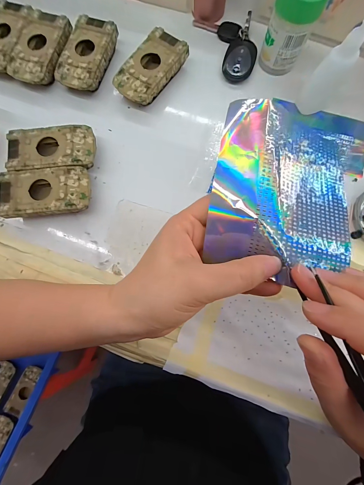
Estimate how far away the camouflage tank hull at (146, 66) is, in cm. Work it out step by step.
Endpoints: (177, 38), (126, 98)
Physical span ≈ 9.9 cm
Span in the image = √((177 - 126)² + (98 - 38)²) = 79 px
Focal length ≈ 220 px
Distance from the camera = focal length × physical span / span in the image = 220 × 9.9 / 79 = 27.6 cm
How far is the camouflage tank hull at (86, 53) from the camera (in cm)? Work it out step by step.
Endpoints: (101, 19), (70, 88)
Physical span ≈ 9.6 cm
Span in the image = √((101 - 70)² + (88 - 19)²) = 76 px
Distance from the camera = focal length × physical span / span in the image = 220 × 9.6 / 76 = 27.8 cm
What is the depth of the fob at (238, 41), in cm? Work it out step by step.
Endpoints: (229, 21), (237, 83)
Physical span ≈ 8.2 cm
Span in the image = √((237 - 229)² + (83 - 21)²) = 63 px
Distance from the camera = focal length × physical span / span in the image = 220 × 8.2 / 63 = 28.6 cm
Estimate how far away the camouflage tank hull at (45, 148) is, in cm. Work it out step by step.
Endpoints: (7, 149), (96, 146)
Physical span ≈ 10.4 cm
Span in the image = √((96 - 7)² + (149 - 146)²) = 89 px
Distance from the camera = focal length × physical span / span in the image = 220 × 10.4 / 89 = 25.7 cm
